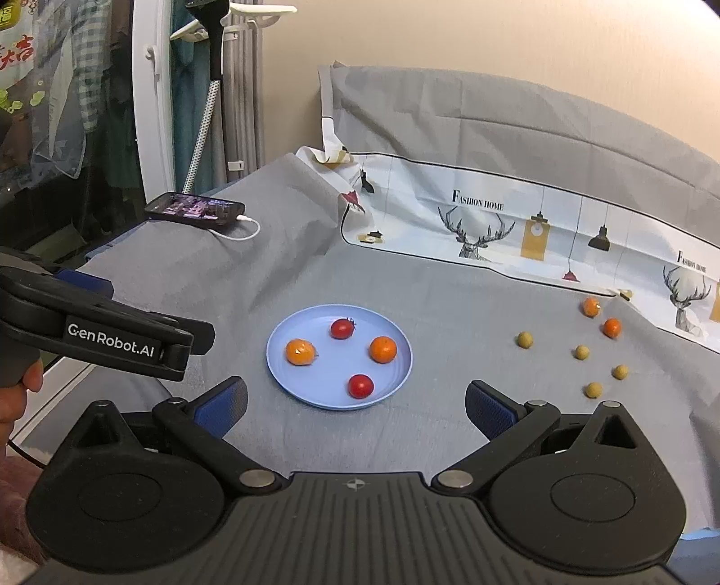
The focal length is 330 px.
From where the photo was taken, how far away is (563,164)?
24.59 inches

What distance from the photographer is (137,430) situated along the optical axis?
7.5 centimetres

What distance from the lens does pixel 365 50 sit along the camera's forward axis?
82.8 centimetres

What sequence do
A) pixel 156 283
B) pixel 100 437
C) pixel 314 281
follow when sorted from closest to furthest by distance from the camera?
1. pixel 100 437
2. pixel 156 283
3. pixel 314 281

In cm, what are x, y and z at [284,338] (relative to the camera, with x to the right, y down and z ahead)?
(-10.7, 5.3, 48.5)

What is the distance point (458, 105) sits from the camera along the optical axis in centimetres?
68.1

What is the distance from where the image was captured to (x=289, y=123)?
1060 mm

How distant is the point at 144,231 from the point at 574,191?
2.799ft

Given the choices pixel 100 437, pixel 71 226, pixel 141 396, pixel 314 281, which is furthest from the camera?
pixel 71 226

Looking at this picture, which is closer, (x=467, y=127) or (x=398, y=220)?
(x=467, y=127)

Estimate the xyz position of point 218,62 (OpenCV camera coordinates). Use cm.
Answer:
(-36.9, -63.6, 67.4)

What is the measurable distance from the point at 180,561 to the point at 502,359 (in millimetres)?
530

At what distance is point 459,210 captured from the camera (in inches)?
30.20

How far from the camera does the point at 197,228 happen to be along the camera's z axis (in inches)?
17.53

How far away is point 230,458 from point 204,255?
419 mm

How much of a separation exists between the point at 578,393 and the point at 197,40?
1237 mm

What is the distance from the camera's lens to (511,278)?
0.677m

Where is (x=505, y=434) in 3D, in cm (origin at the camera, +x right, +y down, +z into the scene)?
(3.6, 3.2, 7.3)

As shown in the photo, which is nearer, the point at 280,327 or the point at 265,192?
the point at 280,327

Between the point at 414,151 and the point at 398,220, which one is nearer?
the point at 414,151

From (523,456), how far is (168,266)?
43.2 cm

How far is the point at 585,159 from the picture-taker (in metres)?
0.597

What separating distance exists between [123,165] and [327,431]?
5.172ft
